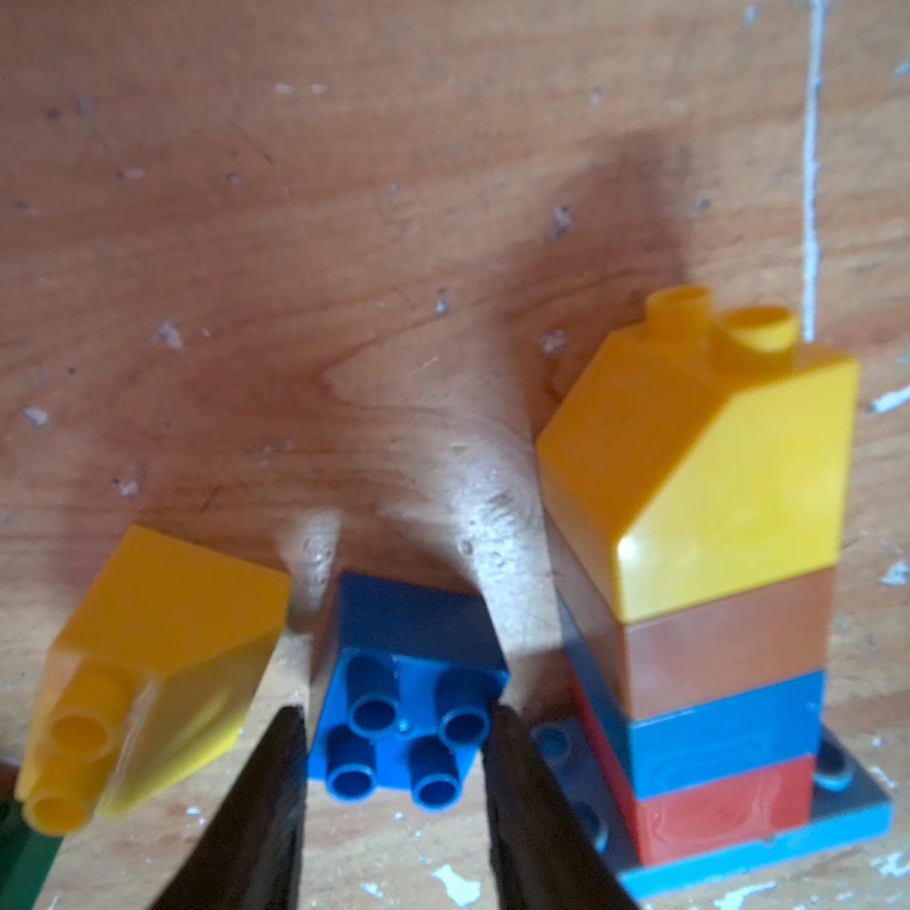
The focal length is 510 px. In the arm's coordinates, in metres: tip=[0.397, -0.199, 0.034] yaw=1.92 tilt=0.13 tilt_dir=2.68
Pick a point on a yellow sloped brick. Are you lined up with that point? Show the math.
Yellow sloped brick: pixel (166, 631)
Where the gripper would land: (388, 728)
Gap right in the image ≈ -0.034 m
Gap up in the image ≈ 0.028 m
Image right, in the arm's axes = (cos(yaw), sin(yaw)) = (cos(1.92), sin(1.92)) = (-0.342, 0.940)
Image up, in the arm's axes = (-sin(yaw), cos(yaw)) = (-0.940, -0.342)
Move = gap right * image right + gap up * image up = -0.034 * (-0.342, 0.940) + 0.028 * (-0.940, -0.342) = (-0.015, -0.042) m
New position = tip + move = (0.397, -0.199) + (-0.015, -0.042) = (0.382, -0.241) m
Distance to move = sqrt((-0.015)^2 + (-0.042)^2) = 0.045 m
Lined up (within 0.02 m)? 0.045 >= 0.02, so no
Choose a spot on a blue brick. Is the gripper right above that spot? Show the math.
Blue brick: pixel (409, 631)
Where the gripper would land: (388, 728)
Gap right in the image ≈ 0.005 m
Gap up in the image ≈ 0.019 m
Image right, in the arm's axes = (cos(yaw), sin(yaw)) = (cos(1.92), sin(1.92)) = (-0.342, 0.940)
Image up, in the arm's axes = (-sin(yaw), cos(yaw)) = (-0.940, -0.342)
Move = gap right * image right + gap up * image up = 0.005 * (-0.342, 0.940) + 0.019 * (-0.940, -0.342) = (-0.020, -0.002) m
New position = tip + move = (0.397, -0.199) + (-0.020, -0.002) = (0.377, -0.201) m
Distance to move = sqrt((-0.020)^2 + (-0.002)^2) = 0.02010 m
Lined up (within 0.02 m)? 0.02010 >= 0.02, so no
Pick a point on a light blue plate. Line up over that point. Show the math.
Light blue plate: pixel (753, 850)
Where the gripper would land: (388, 728)
Gap right in the image ≈ 0.068 m
Gap up in the image ≈ -0.021 m
Image right, in the arm's axes = (cos(yaw), sin(yaw)) = (cos(1.92), sin(1.92)) = (-0.342, 0.940)
Image up, in the arm's axes = (-sin(yaw), cos(yaw)) = (-0.940, -0.342)
Move = gap right * image right + gap up * image up = 0.068 * (-0.342, 0.940) + (-0.021) * (-0.940, -0.342) = (-0.004, 0.071) m
New position = tip + move = (0.397, -0.199) + (-0.004, 0.071) = (0.393, -0.128) m
Distance to move = sqrt((-0.004)^2 + 0.071^2) = 0.071 m
Lined up before the move (within 0.02 m)? 0.071 >= 0.02, so no
